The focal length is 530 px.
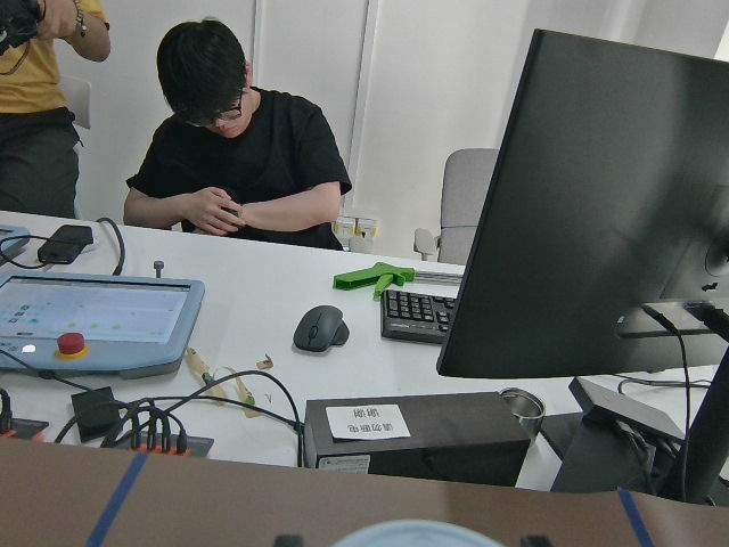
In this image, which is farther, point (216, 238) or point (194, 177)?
point (194, 177)

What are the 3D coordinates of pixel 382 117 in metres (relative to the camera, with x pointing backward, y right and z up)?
(-2.185, 0.068, 0.638)

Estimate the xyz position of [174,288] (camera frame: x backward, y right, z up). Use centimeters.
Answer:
(-80.7, -29.2, -2.6)

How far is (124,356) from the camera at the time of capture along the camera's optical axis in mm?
645

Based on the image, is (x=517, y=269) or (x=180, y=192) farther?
(x=180, y=192)

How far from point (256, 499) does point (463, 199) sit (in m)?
1.384

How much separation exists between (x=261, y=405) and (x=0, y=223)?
68.1 cm

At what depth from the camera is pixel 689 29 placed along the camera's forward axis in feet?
5.008

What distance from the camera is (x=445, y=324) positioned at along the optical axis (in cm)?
84.4

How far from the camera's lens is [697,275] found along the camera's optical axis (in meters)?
0.515

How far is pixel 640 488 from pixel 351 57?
190.3 cm

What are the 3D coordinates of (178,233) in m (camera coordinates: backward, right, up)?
(-1.064, -0.379, 0.078)

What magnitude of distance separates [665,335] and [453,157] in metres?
1.147

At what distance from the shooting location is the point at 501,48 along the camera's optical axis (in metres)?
2.076

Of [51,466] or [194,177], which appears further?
[194,177]

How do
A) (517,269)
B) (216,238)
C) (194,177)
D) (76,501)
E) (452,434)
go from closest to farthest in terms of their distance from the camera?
(76,501) < (517,269) < (452,434) < (216,238) < (194,177)

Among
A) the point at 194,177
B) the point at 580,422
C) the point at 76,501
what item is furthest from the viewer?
the point at 194,177

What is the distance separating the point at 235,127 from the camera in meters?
1.269

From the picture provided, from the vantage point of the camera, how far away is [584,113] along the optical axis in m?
0.399

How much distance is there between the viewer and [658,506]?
43.5 cm

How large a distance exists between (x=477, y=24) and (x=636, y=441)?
6.051 ft

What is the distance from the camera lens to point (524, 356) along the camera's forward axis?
51.7 cm

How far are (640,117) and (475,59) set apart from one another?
184.3 centimetres
